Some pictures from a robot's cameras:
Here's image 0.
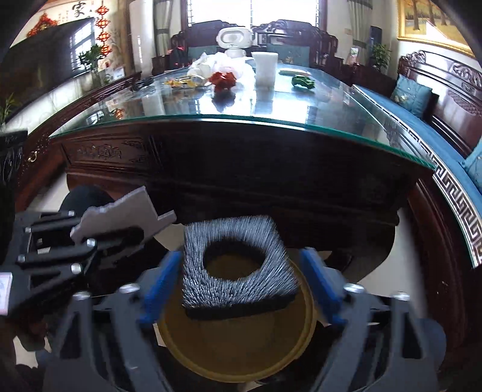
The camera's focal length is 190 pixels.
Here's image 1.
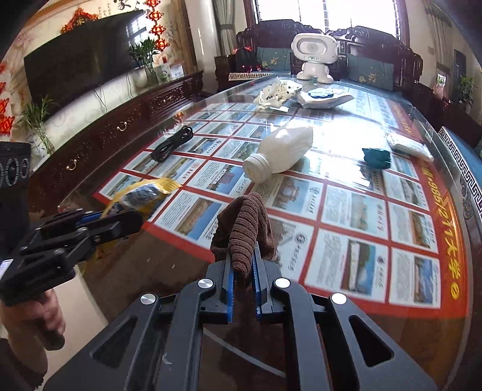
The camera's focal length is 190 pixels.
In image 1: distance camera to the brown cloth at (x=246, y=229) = 0.111 m.
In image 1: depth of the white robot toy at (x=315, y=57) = 0.686 m.
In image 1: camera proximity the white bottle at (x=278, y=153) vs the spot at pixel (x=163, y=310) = The spot at pixel (x=163, y=310).
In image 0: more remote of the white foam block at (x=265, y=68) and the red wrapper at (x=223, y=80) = The white foam block.
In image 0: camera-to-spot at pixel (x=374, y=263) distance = 0.340 m.
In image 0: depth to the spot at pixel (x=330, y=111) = 0.258 m.
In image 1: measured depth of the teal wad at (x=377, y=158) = 0.246 m.
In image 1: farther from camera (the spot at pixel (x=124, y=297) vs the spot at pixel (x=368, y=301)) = The spot at pixel (x=124, y=297).
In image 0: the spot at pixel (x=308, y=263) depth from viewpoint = 0.099 m.
